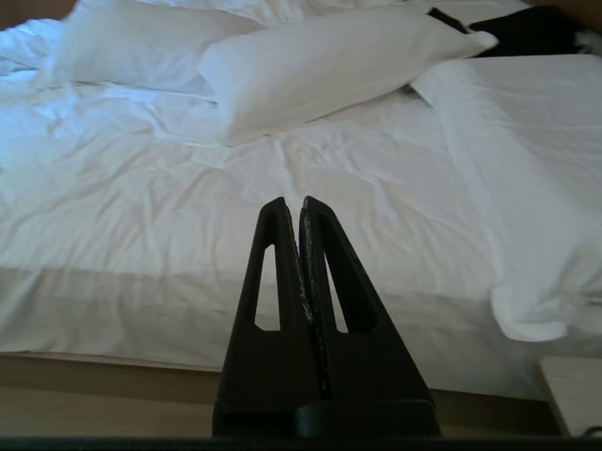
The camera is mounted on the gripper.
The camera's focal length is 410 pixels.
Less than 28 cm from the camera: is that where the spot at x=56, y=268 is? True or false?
False
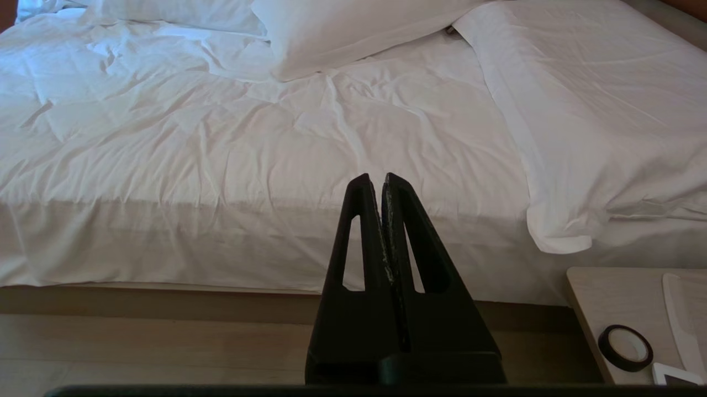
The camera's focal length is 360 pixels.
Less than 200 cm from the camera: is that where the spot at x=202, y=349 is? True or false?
True
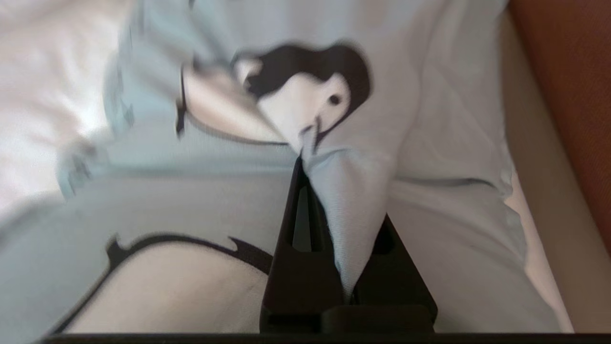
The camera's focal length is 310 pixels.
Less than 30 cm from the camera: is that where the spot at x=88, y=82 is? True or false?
False
